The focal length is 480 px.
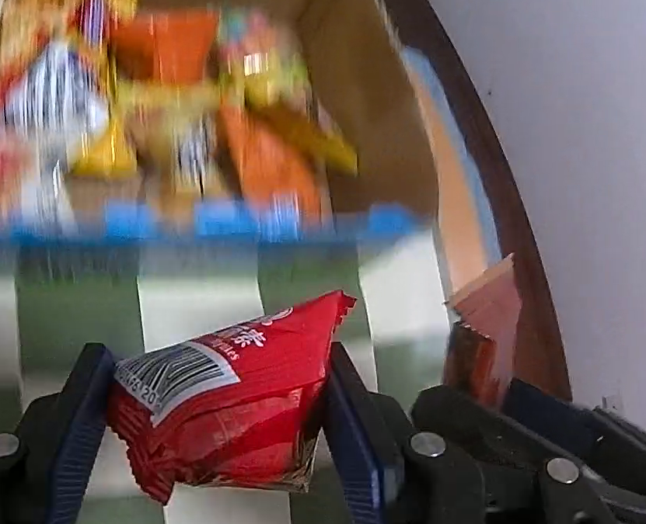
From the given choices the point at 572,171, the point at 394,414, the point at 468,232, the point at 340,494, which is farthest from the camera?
the point at 572,171

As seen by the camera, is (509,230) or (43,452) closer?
(43,452)

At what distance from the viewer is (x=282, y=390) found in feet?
0.33

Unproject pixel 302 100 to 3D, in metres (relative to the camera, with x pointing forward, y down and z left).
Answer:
(0.367, -0.128, 0.013)

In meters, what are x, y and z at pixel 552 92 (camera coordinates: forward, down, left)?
(1.542, -0.583, -0.875)

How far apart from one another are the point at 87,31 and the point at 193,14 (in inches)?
3.79

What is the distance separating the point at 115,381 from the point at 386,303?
0.28 meters

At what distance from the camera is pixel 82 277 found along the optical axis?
0.912 ft

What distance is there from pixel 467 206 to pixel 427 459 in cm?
36.7

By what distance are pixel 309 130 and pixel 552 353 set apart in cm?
168.0

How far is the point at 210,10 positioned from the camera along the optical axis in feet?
1.15

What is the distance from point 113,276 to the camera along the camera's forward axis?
0.28 m

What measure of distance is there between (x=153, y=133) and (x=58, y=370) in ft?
0.55

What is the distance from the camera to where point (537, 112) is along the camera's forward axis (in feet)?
5.31

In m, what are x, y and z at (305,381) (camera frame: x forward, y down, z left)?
(0.104, 0.026, 0.003)

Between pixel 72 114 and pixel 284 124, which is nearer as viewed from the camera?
pixel 72 114

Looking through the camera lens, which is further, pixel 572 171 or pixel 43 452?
pixel 572 171

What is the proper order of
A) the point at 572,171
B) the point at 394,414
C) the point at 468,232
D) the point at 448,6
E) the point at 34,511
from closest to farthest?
the point at 34,511 → the point at 394,414 → the point at 468,232 → the point at 572,171 → the point at 448,6

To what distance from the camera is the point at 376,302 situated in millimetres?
370

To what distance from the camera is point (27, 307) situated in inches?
10.21

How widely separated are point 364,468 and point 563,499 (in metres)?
0.04

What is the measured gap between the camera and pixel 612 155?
1376 millimetres

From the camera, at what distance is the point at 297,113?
1.042 ft
